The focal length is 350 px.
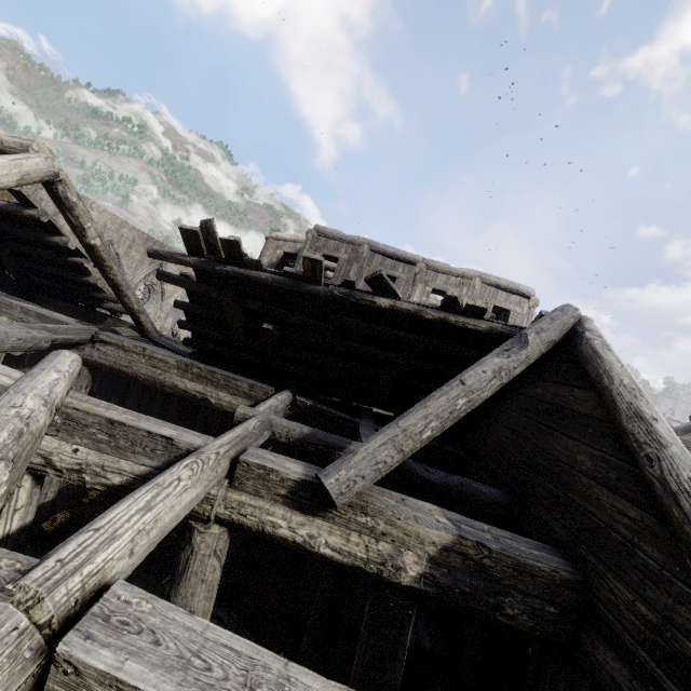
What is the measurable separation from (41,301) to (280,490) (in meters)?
11.4

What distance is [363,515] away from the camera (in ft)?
12.7

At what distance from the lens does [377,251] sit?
13.4 metres

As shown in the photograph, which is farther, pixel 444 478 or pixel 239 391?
pixel 239 391

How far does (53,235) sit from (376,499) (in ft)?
29.7

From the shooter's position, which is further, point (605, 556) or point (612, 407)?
point (612, 407)

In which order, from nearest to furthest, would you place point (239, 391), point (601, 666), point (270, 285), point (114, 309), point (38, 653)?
point (38, 653)
point (601, 666)
point (270, 285)
point (239, 391)
point (114, 309)

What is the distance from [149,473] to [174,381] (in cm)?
442

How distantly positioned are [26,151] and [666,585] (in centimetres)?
999

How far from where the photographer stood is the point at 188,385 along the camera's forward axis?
7.92 metres

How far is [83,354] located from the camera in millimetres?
7988

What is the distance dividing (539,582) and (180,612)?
3780 millimetres

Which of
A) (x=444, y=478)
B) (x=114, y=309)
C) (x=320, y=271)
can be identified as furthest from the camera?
(x=114, y=309)

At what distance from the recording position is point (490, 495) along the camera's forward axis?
550cm

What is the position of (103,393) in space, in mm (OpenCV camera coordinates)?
(-7613, 1509, 10852)

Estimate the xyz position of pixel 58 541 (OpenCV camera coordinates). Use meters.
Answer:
(-7.17, 4.90, 8.64)

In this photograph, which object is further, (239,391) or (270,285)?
(239,391)

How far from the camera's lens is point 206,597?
397cm

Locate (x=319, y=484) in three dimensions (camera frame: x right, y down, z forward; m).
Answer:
(-0.30, 1.56, 3.89)

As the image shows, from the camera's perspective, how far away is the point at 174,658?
5.27 ft

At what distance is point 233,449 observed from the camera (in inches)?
165

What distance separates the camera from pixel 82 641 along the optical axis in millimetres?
1534

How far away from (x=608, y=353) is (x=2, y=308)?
12.2 m
